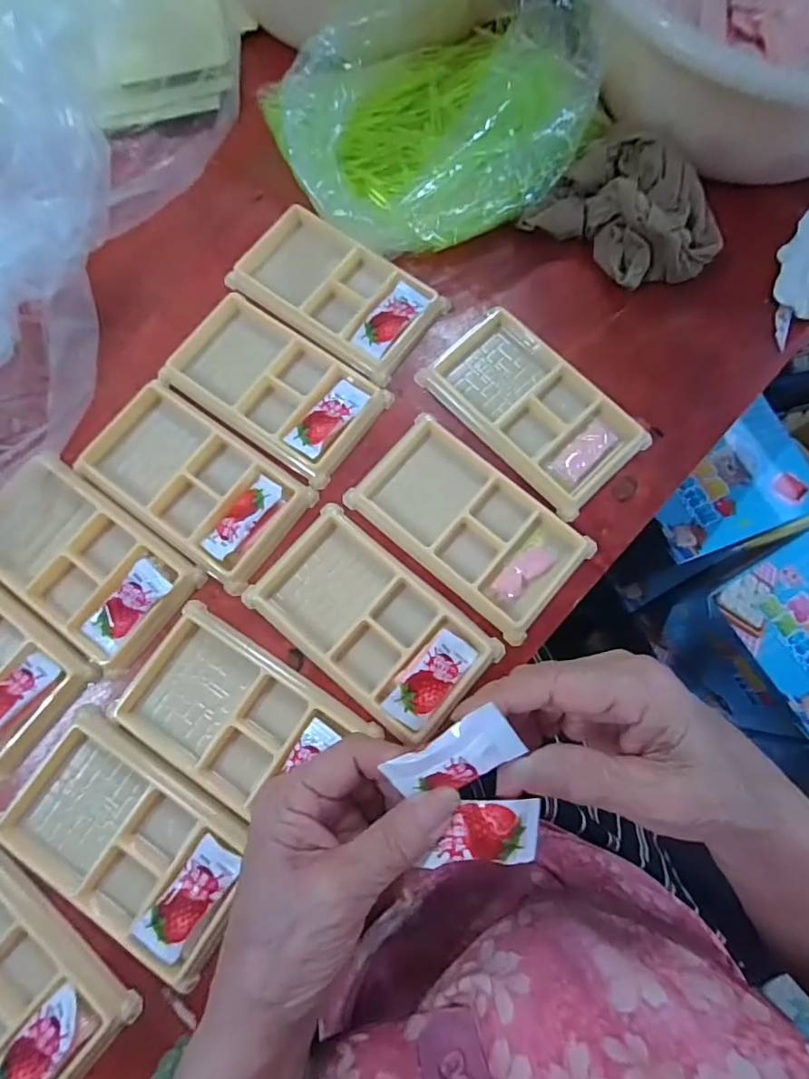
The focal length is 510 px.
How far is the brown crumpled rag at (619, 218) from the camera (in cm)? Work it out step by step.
Edge pixels: (575, 159), (700, 273)
True size ≈ 11.5 cm
Apparent size = √((700 − 575)² + (273 − 159)²) = 169 px
Distance from the camera = focal length × true size / apparent size = 510 × 11.5 / 169 = 34.7 cm
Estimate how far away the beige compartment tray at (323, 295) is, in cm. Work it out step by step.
Edge pixels: (257, 240), (416, 344)
True size ≈ 13.1 cm
Apparent size = √((416 − 257)² + (344 − 240)²) = 190 px
Distance from the camera = focal length × true size / apparent size = 510 × 13.1 / 190 = 35.2 cm
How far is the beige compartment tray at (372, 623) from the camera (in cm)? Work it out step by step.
Edge pixels: (289, 548), (460, 701)
True size ≈ 13.6 cm
Apparent size = √((460 − 289)² + (701 − 548)²) = 229 px
Distance from the camera = focal length × true size / apparent size = 510 × 13.6 / 229 = 30.3 cm
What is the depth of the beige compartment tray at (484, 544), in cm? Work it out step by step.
Edge pixels: (385, 453), (555, 597)
True size ≈ 13.6 cm
Apparent size = √((555 − 385)² + (597 − 453)²) = 223 px
Distance from the camera = focal length × true size / apparent size = 510 × 13.6 / 223 = 31.1 cm
